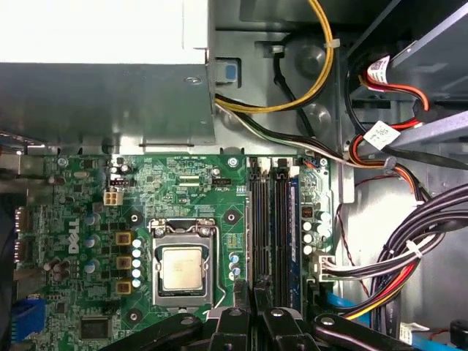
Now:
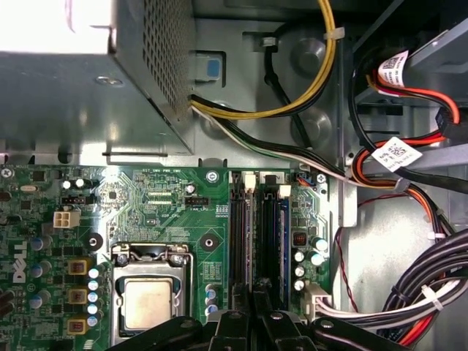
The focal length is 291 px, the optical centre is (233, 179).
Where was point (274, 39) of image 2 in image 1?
[281, 47]
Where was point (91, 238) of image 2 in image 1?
[132, 215]
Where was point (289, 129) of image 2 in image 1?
[295, 121]
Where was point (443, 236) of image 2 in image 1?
[423, 202]
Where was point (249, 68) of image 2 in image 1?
[261, 71]
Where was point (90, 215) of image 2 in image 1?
[131, 196]
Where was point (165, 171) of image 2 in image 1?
[193, 158]
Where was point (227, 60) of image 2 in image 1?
[242, 65]
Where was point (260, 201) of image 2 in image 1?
[273, 181]
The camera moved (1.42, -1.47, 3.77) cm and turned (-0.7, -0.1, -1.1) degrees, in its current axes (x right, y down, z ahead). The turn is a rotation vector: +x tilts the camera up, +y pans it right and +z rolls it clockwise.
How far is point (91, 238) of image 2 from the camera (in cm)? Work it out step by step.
In image 1: (132, 215)
Lens distortion: small
Without the rotation = (132, 215) rotated by (0.7, 0.1, 1.1) degrees = (132, 209)
Disparity in x = 132 - 91 = 41 px
Pixels from centre = 132 - 233 = -101 px
Depth = (focal length · move right - pixels from centre · move ahead) / disparity = (291 · 1.42 - (-101) · 3.77) / 41 = (413.22 - (-380.77)) / 41 = 793.99 / 41 = 19.4 cm
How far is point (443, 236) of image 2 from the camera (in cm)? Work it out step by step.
In image 1: (423, 202)
Lens distortion: small
Without the rotation = (423, 202) rotated by (0.7, 0.1, 1.1) degrees = (423, 202)
Disparity in y = 202 - 236 = -34 px
Pixels from centre = 202 - 179 = 23 px
Depth = (focal length · move down - pixels from centre · move ahead) / disparity = (291 · (-1.47) - 23 · 3.77) / (-34) = (-427.77 - 86.71) / (-34) = -514.48 / (-34) = 15.1 cm
